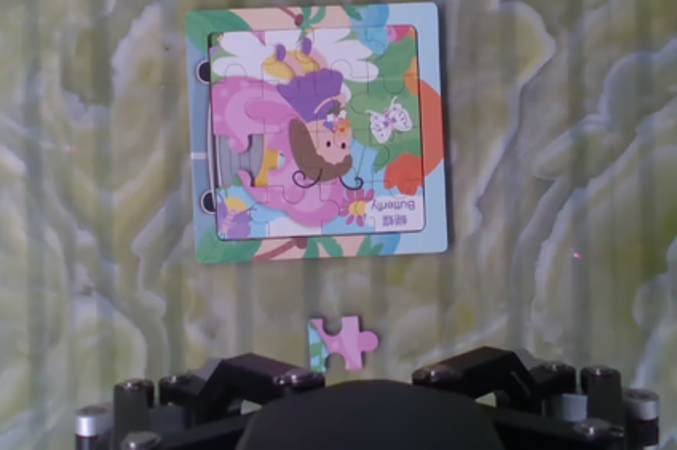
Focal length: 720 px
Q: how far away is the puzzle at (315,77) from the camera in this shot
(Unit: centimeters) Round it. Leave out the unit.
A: 42
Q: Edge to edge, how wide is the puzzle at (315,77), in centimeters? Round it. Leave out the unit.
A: 15
